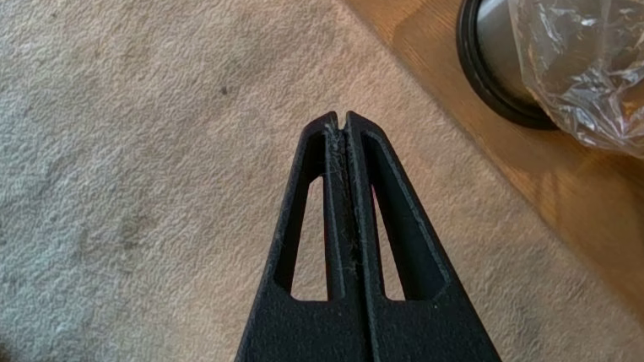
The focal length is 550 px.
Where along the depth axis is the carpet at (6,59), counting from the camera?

64.7 cm

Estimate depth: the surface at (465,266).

67.8 cm

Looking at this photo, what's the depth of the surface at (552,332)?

68.4 cm

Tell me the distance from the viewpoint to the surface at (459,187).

68.5 cm

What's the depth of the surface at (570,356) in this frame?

68.4 cm

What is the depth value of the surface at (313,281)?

64.7 cm

